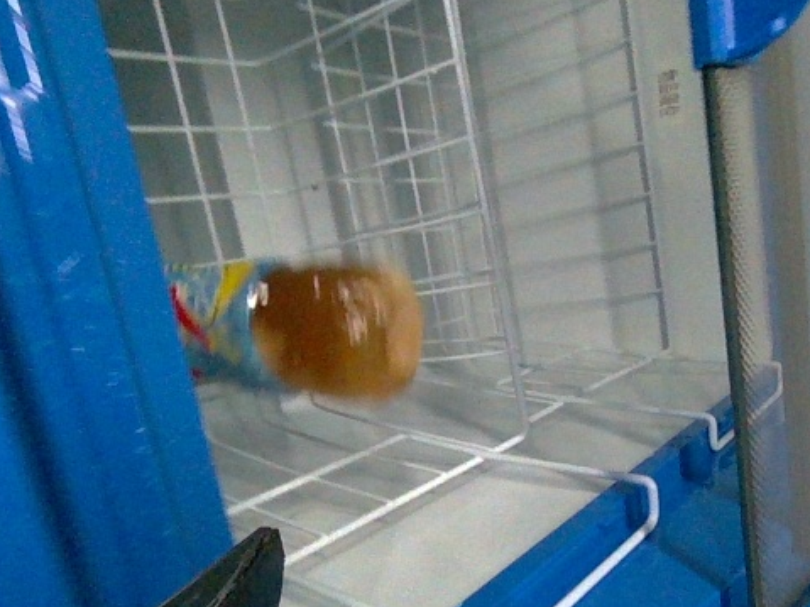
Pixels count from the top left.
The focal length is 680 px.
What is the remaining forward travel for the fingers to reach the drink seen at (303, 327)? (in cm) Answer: 20.1 cm
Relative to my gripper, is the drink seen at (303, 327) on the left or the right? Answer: left
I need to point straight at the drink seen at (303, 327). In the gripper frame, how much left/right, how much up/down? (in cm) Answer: left 9.5 cm; down 5.1 cm
